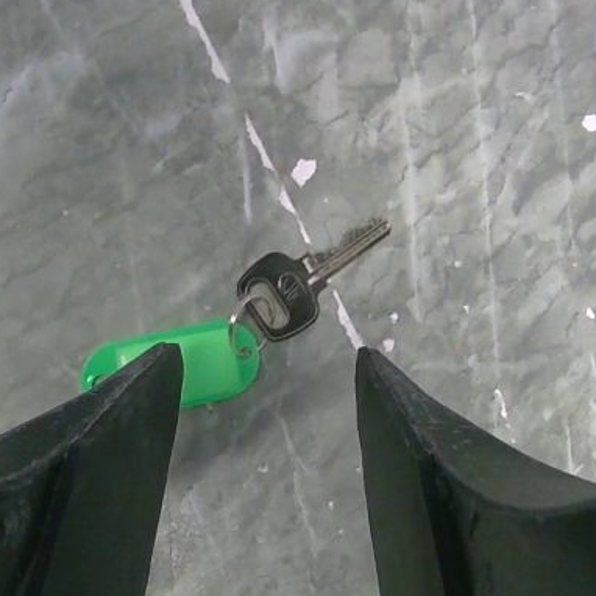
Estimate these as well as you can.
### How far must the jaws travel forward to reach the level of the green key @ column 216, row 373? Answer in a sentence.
The forward offset of the green key @ column 216, row 373 from the gripper's fingertips along the gripper's pointing direction is 0.008 metres.

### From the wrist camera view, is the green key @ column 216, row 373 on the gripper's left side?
yes

